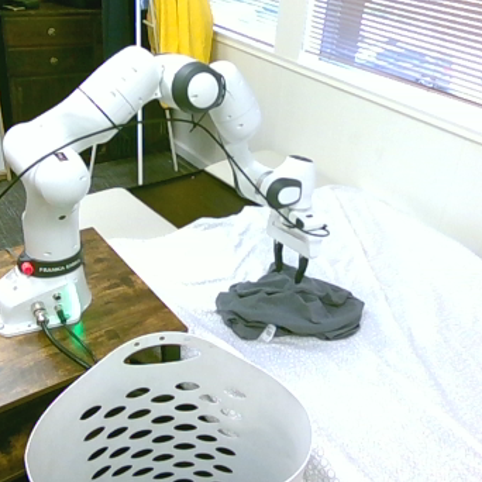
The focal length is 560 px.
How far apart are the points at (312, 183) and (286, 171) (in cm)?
8.7
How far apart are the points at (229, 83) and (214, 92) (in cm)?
9.0
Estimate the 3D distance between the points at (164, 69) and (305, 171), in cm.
47.1
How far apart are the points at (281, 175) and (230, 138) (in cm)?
18.8
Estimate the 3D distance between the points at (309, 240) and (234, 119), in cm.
39.6
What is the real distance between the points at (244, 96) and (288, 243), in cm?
47.3
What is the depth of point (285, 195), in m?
1.38
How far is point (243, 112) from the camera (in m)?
1.21
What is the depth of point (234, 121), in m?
1.22
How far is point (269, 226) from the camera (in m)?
1.58
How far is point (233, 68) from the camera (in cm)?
117.4
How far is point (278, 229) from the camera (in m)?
1.55
